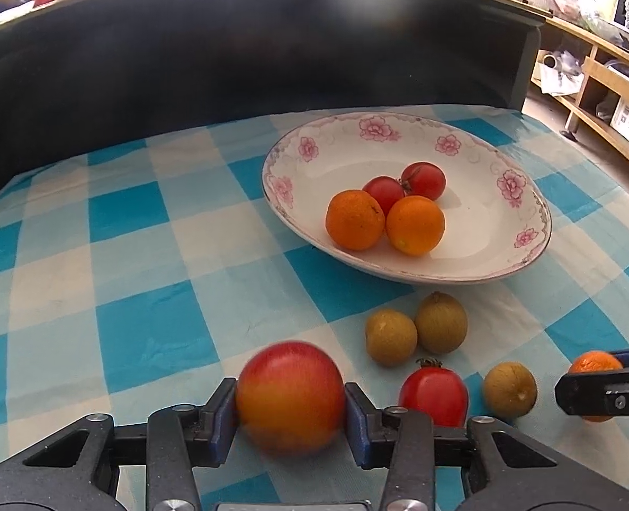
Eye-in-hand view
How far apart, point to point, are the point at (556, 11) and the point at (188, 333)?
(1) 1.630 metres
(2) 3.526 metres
1
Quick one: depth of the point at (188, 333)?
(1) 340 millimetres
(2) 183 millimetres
2
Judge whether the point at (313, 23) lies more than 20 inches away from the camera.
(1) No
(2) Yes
1
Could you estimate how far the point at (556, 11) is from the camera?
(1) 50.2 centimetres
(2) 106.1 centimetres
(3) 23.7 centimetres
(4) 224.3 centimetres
2
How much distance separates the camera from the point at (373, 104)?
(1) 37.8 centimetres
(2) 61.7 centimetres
1
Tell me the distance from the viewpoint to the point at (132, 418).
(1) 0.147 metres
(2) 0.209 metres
1
